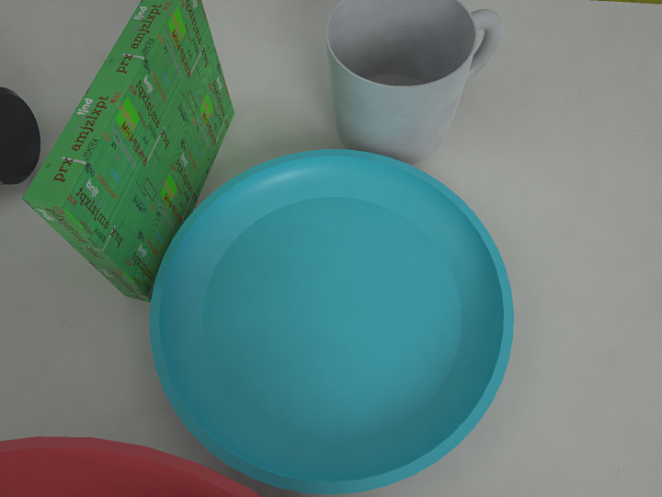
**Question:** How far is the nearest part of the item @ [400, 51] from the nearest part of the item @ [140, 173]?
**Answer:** About 60 mm.

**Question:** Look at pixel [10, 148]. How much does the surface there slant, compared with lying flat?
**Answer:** About 90°.

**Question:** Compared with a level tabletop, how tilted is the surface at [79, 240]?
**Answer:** About 90°.

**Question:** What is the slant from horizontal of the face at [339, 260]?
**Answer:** About 0°.

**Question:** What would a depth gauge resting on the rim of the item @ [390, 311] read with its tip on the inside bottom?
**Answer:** About 16 mm.

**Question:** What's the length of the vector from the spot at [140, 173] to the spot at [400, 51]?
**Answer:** About 175 mm.

